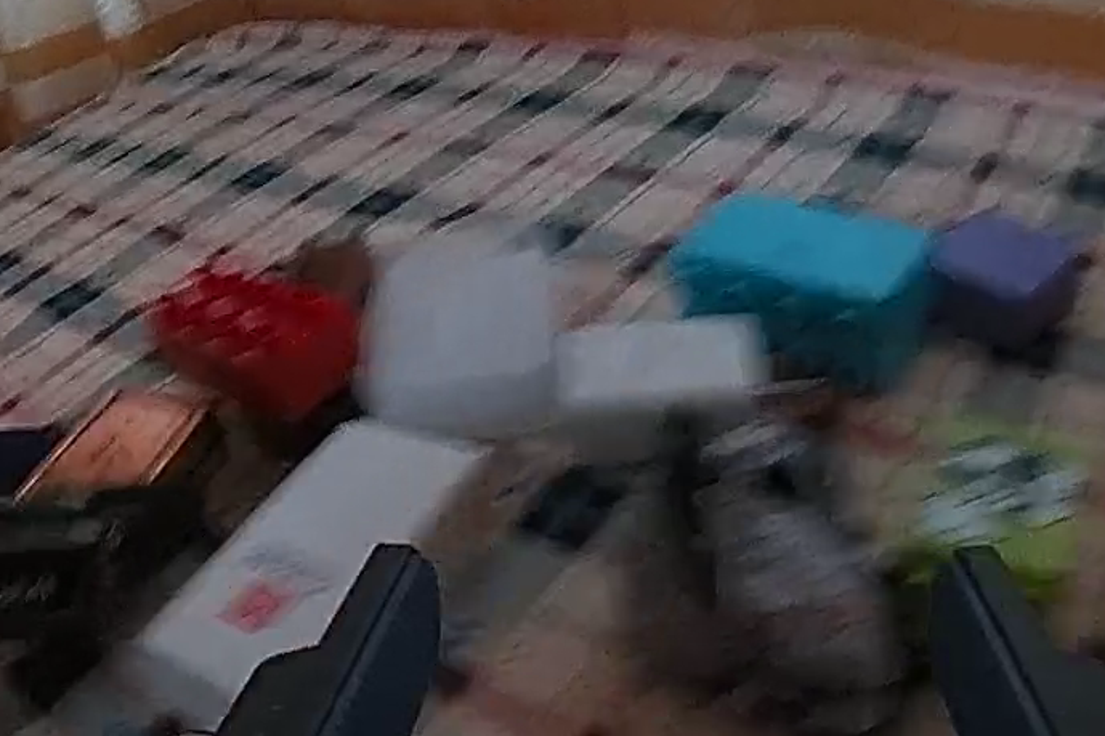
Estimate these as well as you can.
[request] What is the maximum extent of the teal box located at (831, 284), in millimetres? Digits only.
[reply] 70
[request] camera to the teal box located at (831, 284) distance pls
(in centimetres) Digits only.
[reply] 24.6
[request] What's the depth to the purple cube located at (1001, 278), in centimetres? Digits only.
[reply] 26.2
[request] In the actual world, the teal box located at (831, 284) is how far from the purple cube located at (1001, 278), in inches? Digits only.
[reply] 2.1
